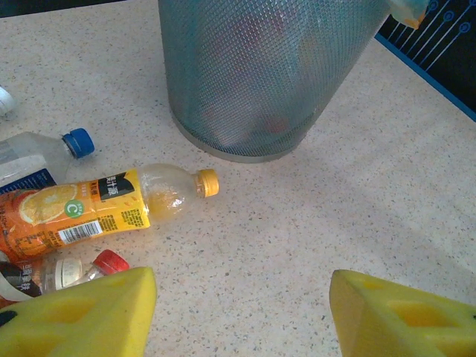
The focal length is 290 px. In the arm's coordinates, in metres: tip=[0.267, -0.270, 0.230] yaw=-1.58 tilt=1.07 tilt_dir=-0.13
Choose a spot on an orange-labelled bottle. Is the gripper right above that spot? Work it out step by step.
Orange-labelled bottle: at (104, 208)
Where the gripper would land: (193, 337)
Gap right in the image ≈ -0.095 m
Gap up in the image ≈ 0.097 m
Image right, in the arm's axes = (cos(yaw), sin(yaw)) = (cos(-1.58), sin(-1.58)) = (-0.009, -1.000)
Image up, in the arm's axes = (-sin(yaw), cos(yaw)) = (1.000, -0.009)
Move = gap right × image right + gap up × image up = -0.095 × (-0.009, -1.000) + 0.097 × (1.000, -0.009) = (0.098, 0.094) m
Goal = tip + move = (0.267, -0.270) + (0.098, 0.094) = (0.365, -0.176) m
Distance to move = √(0.098² + 0.094²) = 0.136 m
Lined up (within 0.02 m)? 0.136 ≥ 0.02, so no
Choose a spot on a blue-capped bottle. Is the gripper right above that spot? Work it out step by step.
Blue-capped bottle: at (44, 152)
Where the gripper would land: (193, 337)
Gap right in the image ≈ -0.168 m
Gap up in the image ≈ 0.155 m
Image right, in the arm's axes = (cos(yaw), sin(yaw)) = (cos(-1.58), sin(-1.58)) = (-0.009, -1.000)
Image up, in the arm's axes = (-sin(yaw), cos(yaw)) = (1.000, -0.009)
Move = gap right × image right + gap up × image up = -0.168 × (-0.009, -1.000) + 0.155 × (1.000, -0.009) = (0.157, 0.167) m
Goal = tip + move = (0.267, -0.270) + (0.157, 0.167) = (0.424, -0.103) m
Distance to move = √(0.157² + 0.167²) = 0.229 m
Lined up (within 0.02 m)? 0.229 ≥ 0.02, so no
